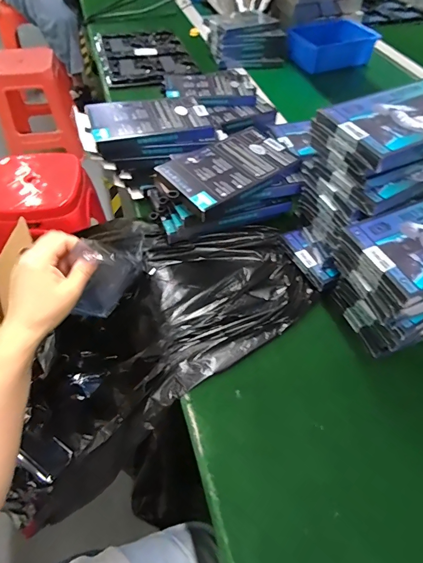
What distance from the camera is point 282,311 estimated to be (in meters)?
0.453

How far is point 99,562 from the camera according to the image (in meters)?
0.495

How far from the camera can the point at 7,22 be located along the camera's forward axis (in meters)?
1.893

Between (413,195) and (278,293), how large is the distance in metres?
0.186

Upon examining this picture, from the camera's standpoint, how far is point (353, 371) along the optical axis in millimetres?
438

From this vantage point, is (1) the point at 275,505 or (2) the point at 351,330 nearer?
(1) the point at 275,505

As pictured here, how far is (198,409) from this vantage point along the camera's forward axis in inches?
15.11

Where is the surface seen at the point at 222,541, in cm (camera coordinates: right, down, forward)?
(0.9, 22.3, 31.6)

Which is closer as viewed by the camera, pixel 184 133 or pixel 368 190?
pixel 368 190

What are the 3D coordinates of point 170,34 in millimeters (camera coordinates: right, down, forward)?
(-109, -665, 994)

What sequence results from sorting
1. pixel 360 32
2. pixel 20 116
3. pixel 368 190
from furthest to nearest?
pixel 20 116 > pixel 360 32 > pixel 368 190

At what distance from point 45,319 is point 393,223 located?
371 millimetres

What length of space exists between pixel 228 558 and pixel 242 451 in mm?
86

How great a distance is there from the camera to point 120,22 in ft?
3.581

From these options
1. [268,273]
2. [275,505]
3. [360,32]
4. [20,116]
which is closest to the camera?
[275,505]

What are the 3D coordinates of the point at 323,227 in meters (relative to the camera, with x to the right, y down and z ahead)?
(0.137, -0.066, 0.450)

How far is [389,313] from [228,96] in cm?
53.3

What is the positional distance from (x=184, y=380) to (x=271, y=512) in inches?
5.84

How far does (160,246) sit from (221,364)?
0.188 metres

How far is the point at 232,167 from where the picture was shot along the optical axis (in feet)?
1.523

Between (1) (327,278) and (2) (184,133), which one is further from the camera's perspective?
(2) (184,133)

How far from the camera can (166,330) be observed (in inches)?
17.49

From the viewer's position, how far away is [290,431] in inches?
15.18
